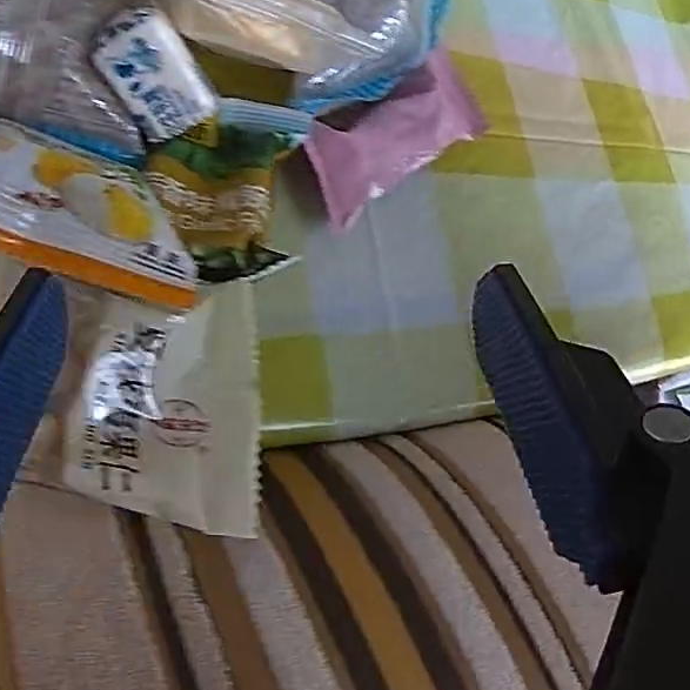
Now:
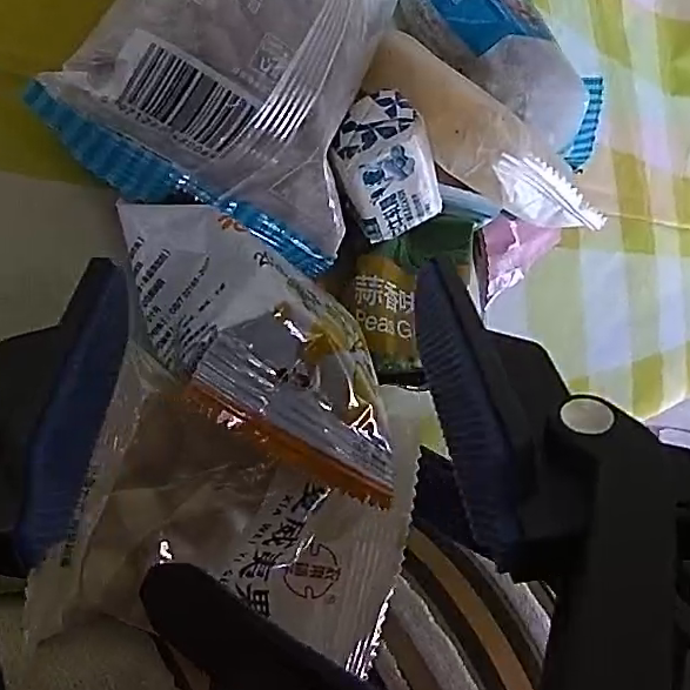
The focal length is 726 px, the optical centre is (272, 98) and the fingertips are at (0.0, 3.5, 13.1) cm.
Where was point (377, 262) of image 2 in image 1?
[168, 164]
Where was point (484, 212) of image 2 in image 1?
[297, 123]
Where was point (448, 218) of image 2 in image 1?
[247, 126]
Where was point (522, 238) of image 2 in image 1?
[368, 152]
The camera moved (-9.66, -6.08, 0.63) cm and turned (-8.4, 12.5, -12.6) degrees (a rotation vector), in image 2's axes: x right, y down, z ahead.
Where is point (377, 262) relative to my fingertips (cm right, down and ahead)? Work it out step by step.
In image 1: (168, 164)
Lens distortion: small
With the camera's turn undone = (168, 164) rotated by (8.4, -12.5, 12.6) degrees = (-1, 15)
Shift in x = -1 − 377 = -378 px
Pixels from centre = -1 − 272 = -273 px
Depth = (focal length × move right − pixels from centre × move ahead) / shift = (726 × (-9.66) − (-273) × 0.63) / (-378) = (-7013.16 − (-171.99)) / (-378) = -6841.17 / (-378) = 18.1 cm
Right of the camera = (x − centre x) × depth / focal length = (377 − 272) × 18.1 / 726 = 2.6 cm
Down from the camera = (y − centre y) × depth / focal length = (262 − 98) × 18.1 / 726 = 4.1 cm
From the fingertips = (right, down, depth) − fingertips = (2.6, 4.1, 18.1) − (0.0, 3.5, 13.1) = (2.6, 0.6, 5.0) cm
Would closing now pinch that exact spot? no
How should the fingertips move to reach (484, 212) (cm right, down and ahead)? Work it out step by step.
In image 1: (297, 123)
Lens distortion: small
With the camera's turn undone = (297, 123) rotated by (8.4, -12.5, 12.6) degrees = (143, 3)
Shift in x = 143 − 484 = -341 px
Pixels from centre = 143 − 272 = -129 px
Depth = (focal length × move right − pixels from centre × move ahead) / shift = (726 × (-9.66) − (-129) × 0.63) / (-341) = (-7013.16 − (-81.27)) / (-341) = -6931.89 / (-341) = 20.3 cm
Right of the camera ≈ 6.2 cm
Down from the camera ≈ 3.3 cm
From the fingertips = (right, down, depth) − fingertips = (6.2, 3.3, 20.3) − (0.0, 3.5, 13.1) = (6.2, -0.2, 7.2) cm
Would closing now pinch that exact spot? no
